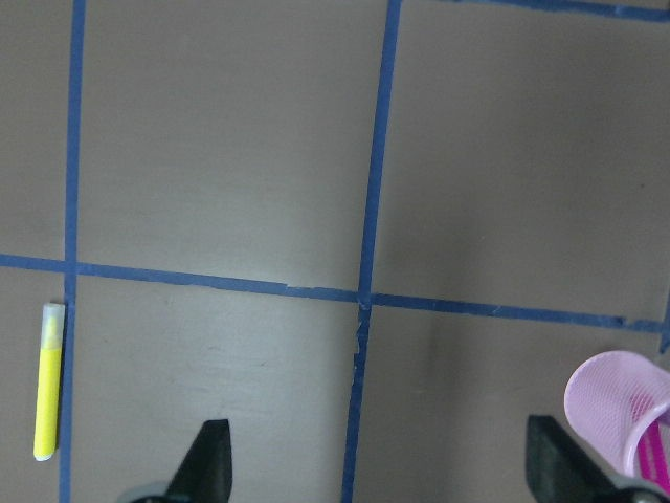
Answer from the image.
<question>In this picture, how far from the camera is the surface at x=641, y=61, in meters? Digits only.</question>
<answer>0.366</answer>
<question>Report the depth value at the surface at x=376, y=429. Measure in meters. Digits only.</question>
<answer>0.401</answer>
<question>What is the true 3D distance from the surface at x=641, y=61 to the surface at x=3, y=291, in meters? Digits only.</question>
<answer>0.536</answer>
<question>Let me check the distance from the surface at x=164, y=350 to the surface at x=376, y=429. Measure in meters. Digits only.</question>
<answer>0.186</answer>
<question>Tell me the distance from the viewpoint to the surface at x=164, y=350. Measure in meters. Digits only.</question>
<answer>0.400</answer>
